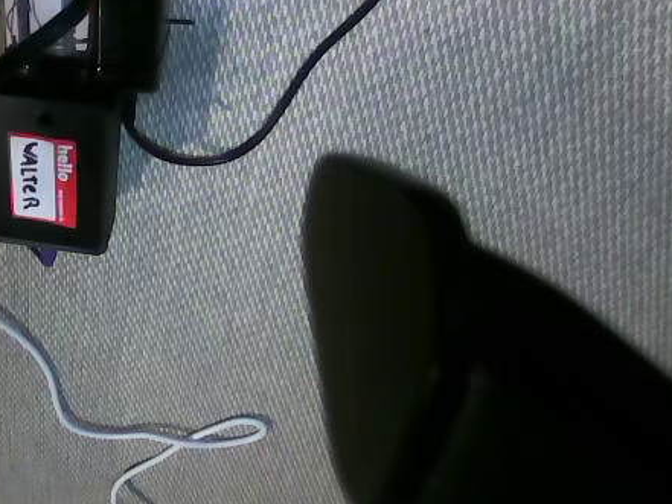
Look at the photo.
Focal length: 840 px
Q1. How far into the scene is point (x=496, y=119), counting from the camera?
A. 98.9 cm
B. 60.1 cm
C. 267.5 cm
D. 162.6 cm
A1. B. 60.1 cm

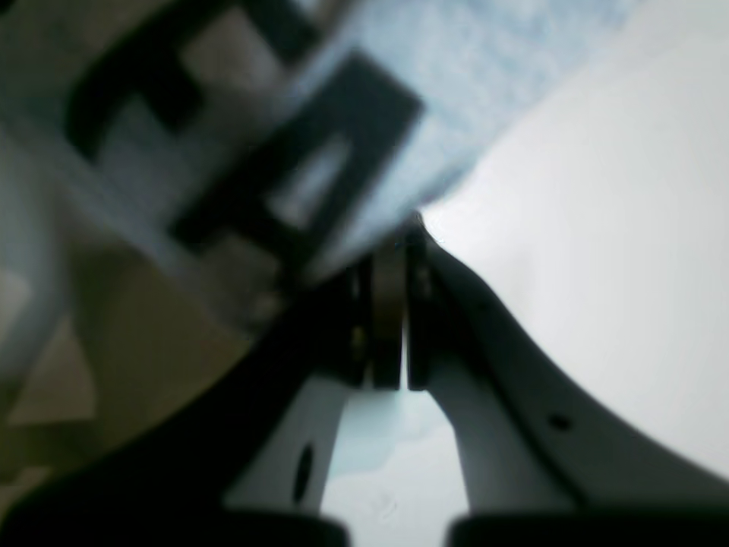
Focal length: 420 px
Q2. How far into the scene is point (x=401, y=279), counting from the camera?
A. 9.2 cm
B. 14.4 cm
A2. A. 9.2 cm

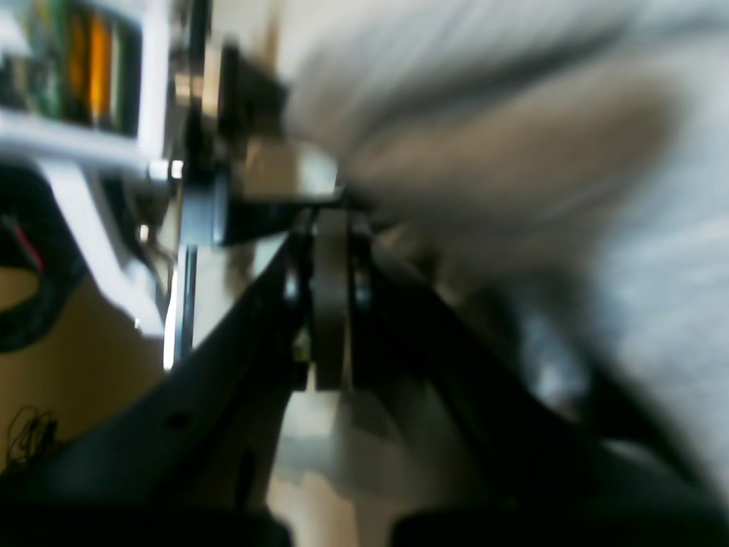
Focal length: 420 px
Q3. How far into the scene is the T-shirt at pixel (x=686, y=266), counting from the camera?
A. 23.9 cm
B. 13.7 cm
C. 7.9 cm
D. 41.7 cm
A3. B. 13.7 cm

